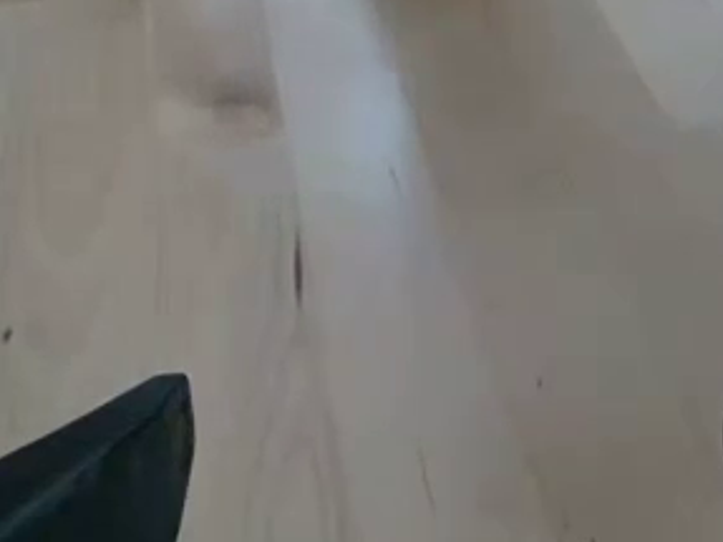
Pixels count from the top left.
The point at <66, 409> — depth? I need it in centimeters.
About 22.9 cm
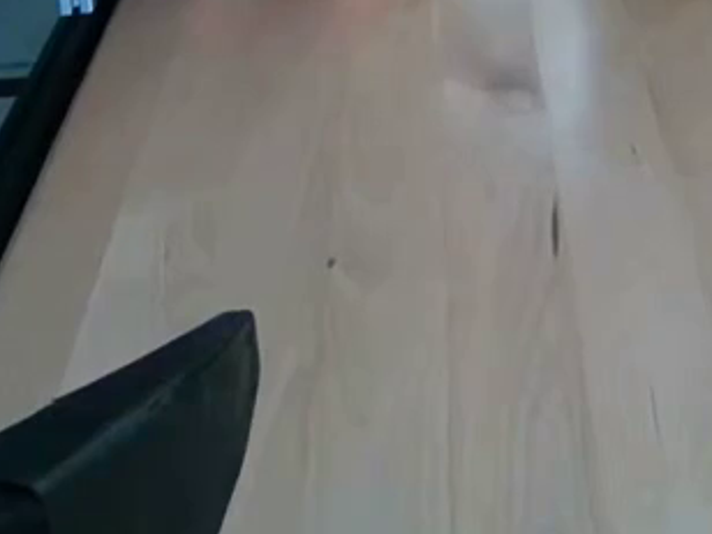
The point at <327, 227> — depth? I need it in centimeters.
About 31.1 cm
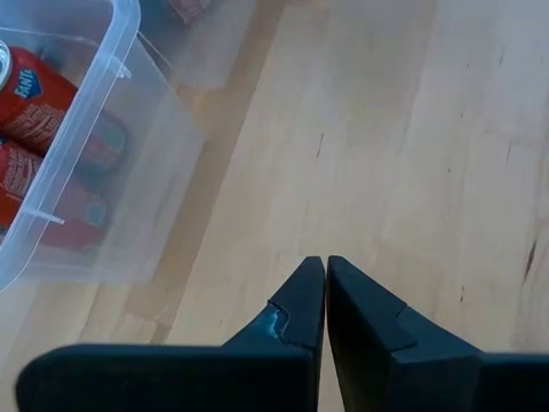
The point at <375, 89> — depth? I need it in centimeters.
About 31.3 cm
